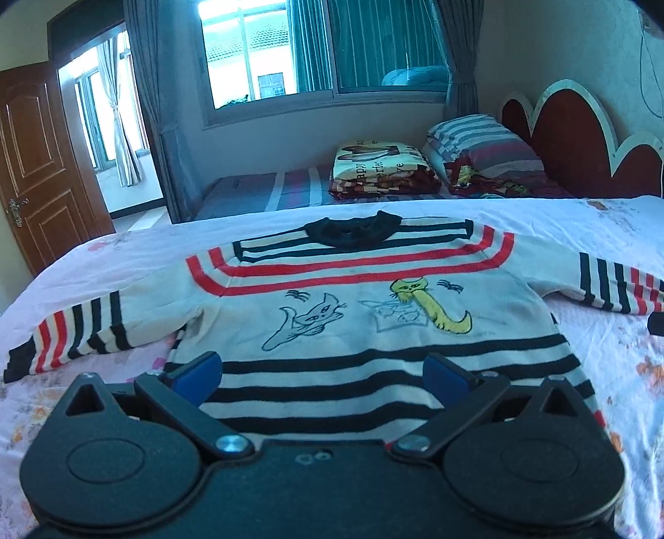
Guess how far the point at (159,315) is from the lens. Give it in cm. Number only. 35.2
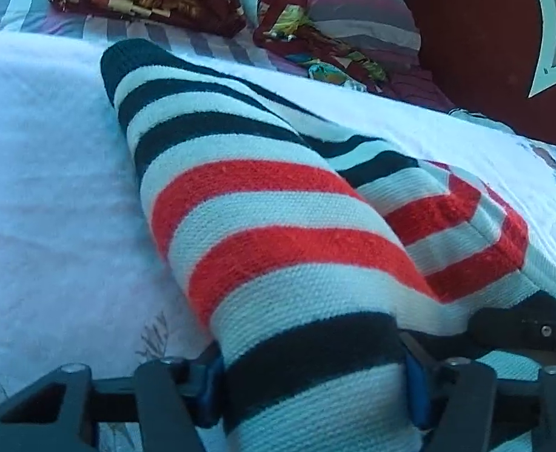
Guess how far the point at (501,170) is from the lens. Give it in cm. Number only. 48.4
